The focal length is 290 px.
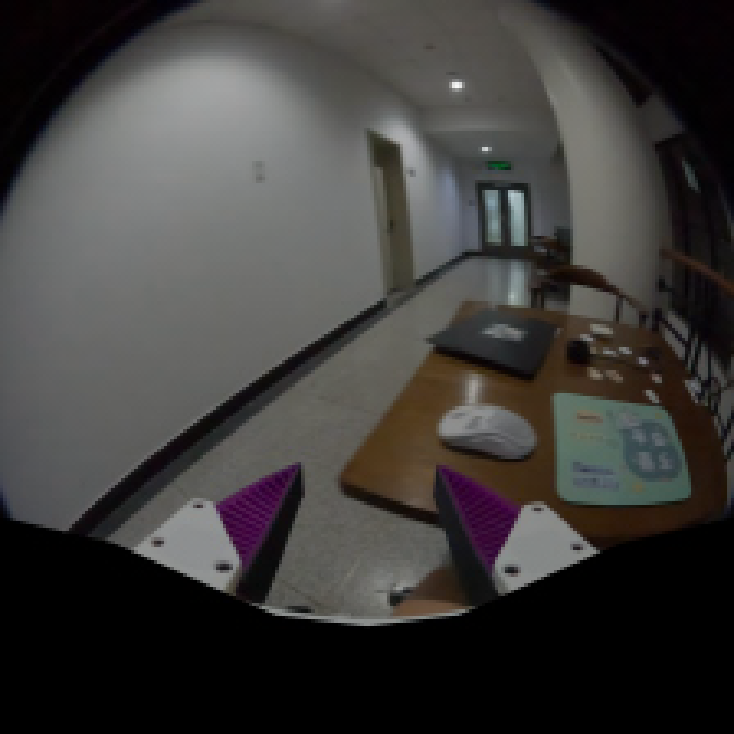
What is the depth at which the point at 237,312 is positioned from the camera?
1.552 meters

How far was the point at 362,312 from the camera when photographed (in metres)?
2.776

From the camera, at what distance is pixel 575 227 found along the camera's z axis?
1.330 meters

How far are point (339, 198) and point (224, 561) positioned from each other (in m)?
2.537

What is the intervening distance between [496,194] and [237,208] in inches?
249.13

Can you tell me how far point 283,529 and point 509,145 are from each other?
6247mm

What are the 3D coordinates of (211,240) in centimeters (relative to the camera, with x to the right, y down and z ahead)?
(-84.1, -67.4, 127.0)

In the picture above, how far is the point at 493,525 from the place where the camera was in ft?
0.291

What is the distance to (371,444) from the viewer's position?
12.78 inches

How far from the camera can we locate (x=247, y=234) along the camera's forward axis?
146.5 cm

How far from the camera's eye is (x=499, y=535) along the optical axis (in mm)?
81

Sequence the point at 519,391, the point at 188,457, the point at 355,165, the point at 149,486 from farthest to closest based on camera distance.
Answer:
the point at 355,165 > the point at 188,457 > the point at 149,486 > the point at 519,391

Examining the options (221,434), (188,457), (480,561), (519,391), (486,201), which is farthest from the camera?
(486,201)

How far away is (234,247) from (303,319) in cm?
78.6

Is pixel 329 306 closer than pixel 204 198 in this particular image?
No

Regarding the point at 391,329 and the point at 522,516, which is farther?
the point at 391,329

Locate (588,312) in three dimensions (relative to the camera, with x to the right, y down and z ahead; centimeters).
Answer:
(150.8, -36.3, 149.6)

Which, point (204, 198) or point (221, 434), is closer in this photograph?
point (204, 198)

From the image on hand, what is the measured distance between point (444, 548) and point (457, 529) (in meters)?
0.849

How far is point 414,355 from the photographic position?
83.22 inches

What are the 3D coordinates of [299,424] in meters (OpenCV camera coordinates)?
(-0.367, 0.316, 1.506)

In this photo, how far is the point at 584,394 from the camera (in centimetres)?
34.2

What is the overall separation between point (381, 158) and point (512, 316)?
344.0cm
